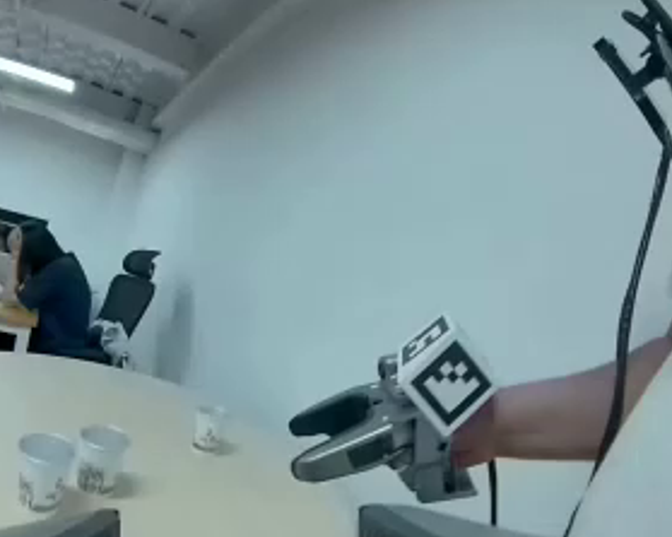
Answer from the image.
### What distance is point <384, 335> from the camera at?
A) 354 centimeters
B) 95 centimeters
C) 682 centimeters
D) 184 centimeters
B)

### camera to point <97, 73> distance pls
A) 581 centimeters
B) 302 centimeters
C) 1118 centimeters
B)

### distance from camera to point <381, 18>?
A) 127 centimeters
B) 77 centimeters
A)

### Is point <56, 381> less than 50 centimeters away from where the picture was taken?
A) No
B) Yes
A)

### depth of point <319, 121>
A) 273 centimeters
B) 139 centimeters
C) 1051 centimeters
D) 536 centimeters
B)

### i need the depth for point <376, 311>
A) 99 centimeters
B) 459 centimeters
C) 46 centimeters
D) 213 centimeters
A)

